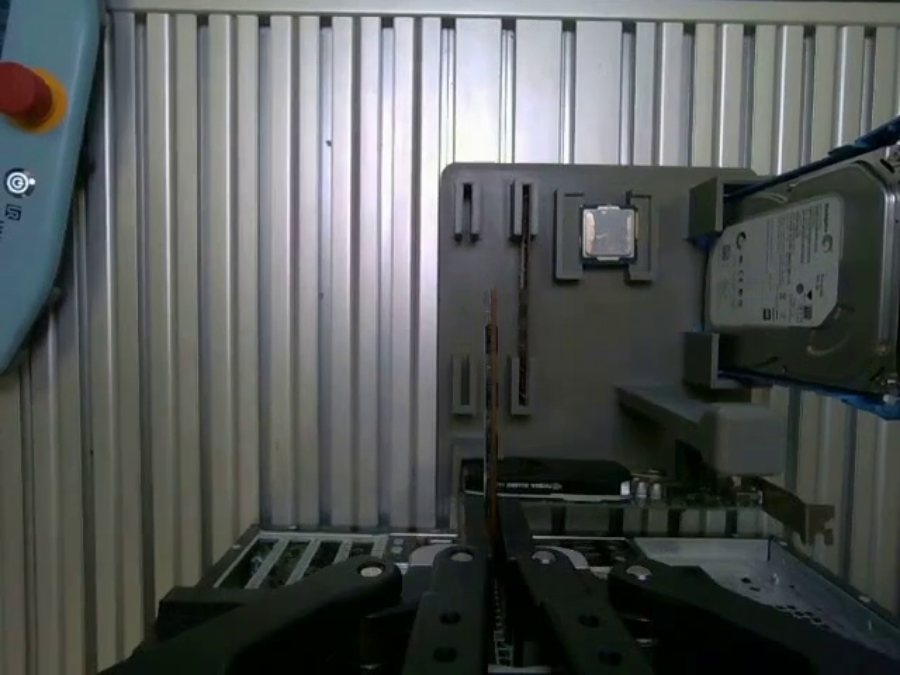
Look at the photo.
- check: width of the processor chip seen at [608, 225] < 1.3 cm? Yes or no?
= no
